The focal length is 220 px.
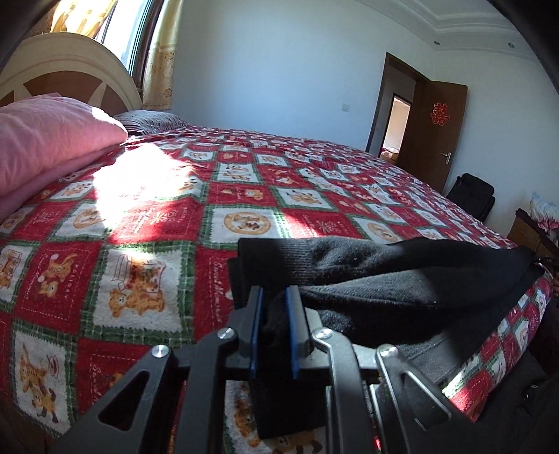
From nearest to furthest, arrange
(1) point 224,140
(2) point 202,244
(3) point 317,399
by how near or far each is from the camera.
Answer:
1. (3) point 317,399
2. (2) point 202,244
3. (1) point 224,140

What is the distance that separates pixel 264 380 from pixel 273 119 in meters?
2.416

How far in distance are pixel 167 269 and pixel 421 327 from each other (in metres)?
0.193

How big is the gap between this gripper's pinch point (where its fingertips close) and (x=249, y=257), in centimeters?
3.2

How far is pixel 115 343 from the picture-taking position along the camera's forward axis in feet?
0.329

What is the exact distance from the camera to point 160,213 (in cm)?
21.8

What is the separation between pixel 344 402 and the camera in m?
0.043

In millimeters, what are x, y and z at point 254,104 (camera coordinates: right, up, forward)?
(-194, 1426, 1952)

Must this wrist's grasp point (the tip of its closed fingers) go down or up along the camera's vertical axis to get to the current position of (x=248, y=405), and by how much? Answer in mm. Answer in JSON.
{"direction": "down", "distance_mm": 61}

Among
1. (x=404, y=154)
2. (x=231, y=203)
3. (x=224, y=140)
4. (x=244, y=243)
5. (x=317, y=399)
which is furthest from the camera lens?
(x=404, y=154)

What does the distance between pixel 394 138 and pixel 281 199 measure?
16.761ft

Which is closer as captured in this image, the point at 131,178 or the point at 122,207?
the point at 122,207

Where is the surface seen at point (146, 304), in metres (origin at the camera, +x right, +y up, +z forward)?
(-0.090, -0.047, 0.128)

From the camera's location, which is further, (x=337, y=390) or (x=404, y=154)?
(x=404, y=154)

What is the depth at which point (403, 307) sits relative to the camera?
0.116 m

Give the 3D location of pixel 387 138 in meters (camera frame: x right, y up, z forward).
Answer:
(2.579, 2.263, 3.953)

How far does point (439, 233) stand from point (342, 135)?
2353mm

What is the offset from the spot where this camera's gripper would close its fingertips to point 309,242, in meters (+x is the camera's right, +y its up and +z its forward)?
(0.030, 0.032, 0.043)

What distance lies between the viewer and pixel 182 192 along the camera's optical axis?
10.58 inches

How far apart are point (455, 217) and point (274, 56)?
7.392 feet

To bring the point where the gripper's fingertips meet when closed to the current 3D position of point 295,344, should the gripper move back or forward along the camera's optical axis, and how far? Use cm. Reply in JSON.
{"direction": "back", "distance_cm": 5.8}

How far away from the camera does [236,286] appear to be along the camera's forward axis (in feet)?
0.459

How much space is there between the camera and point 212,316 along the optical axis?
131mm

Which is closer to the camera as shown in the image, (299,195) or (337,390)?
(337,390)

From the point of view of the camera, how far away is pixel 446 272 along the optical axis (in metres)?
0.135

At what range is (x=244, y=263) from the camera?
143 mm

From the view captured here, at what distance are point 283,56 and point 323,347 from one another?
2.562 meters
